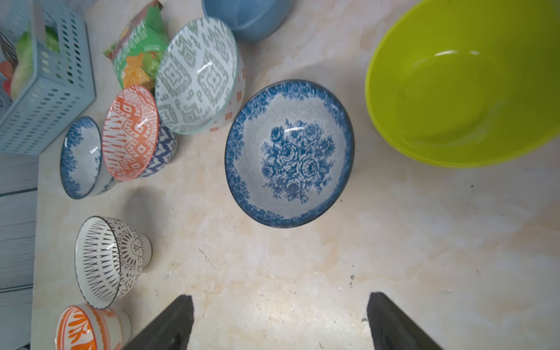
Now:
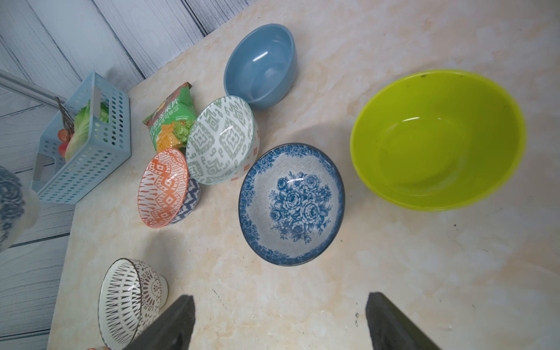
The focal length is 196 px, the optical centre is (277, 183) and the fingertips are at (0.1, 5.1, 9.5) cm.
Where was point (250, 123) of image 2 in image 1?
[234, 60]
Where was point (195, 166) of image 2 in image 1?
[167, 111]
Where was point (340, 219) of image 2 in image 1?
[346, 175]
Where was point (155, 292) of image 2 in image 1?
[136, 252]
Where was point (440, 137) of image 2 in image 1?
[475, 79]
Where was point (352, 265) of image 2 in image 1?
[351, 227]
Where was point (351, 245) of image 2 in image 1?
[351, 206]
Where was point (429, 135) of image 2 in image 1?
[463, 75]
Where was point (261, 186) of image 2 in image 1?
[251, 137]
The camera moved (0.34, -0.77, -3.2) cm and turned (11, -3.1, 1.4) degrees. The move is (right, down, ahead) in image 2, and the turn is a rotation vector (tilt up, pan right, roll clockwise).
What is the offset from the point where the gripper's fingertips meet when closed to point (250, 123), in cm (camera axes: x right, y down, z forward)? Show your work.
Match in image 1: (234, 60)
Lens distortion: small, but non-square pixels can throw off triangulation
Depth by eye ≈ 27.7 cm
Right of the camera ≈ -3.8 cm
Down from the camera ≈ -7.8 cm
From the fingertips = (right, down, depth) - fingertips = (-3.8, -7.8, 27.7) - (0.1, 5.1, 9.5) = (-3.9, -12.9, 18.2) cm
Would closing now pinch that exact spot? no
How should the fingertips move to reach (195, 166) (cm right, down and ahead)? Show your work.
Match in image 1: (167, 111)
Lens distortion: small, but non-square pixels can throw off triangulation
Depth by eye ≈ 28.3 cm
Right of the camera ≈ -11.8 cm
Down from the camera ≈ -2.2 cm
From the fingertips = (right, down, depth) - fingertips = (-11.8, -2.2, 28.3) - (0.1, 5.1, 9.5) = (-11.9, -7.3, 18.8) cm
Would closing now pinch that exact spot? no
